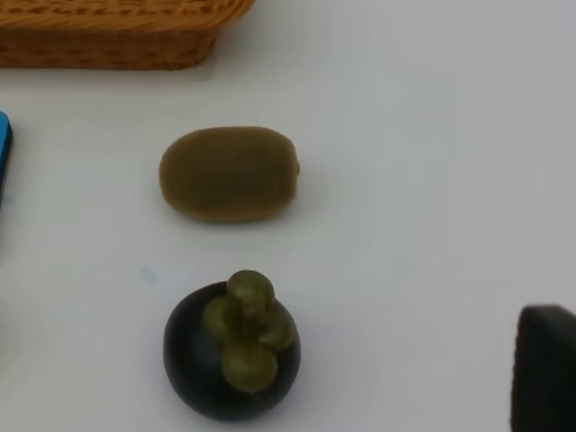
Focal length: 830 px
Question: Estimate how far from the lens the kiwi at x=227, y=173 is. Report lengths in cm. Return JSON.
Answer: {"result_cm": 45.3}

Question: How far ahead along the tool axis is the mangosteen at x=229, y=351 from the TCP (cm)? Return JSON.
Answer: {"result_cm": 20.1}

